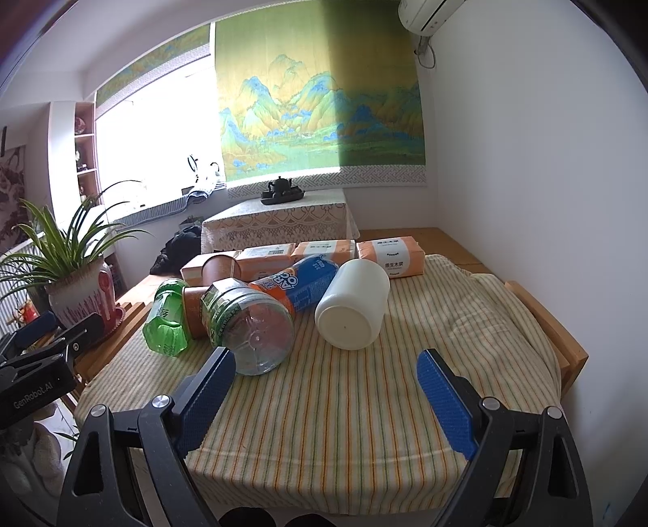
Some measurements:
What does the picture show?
Robot grippers face a table with a striped cloth holding bottles, containers and tissue packs, with a potted plant on the left and a landscape-patterned blind behind.
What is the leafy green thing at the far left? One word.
Plant
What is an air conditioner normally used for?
It is used to cool or heat the air in a room.
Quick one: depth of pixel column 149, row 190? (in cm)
209.6 cm
